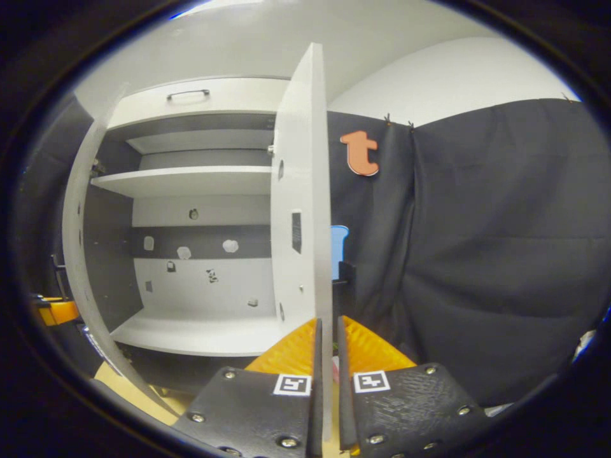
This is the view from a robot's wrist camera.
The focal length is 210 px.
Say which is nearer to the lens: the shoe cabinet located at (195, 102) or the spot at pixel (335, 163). the shoe cabinet located at (195, 102)
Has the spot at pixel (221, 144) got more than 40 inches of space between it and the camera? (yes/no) no
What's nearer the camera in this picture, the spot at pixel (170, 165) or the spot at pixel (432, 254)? the spot at pixel (170, 165)
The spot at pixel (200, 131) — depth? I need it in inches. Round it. 16 inches
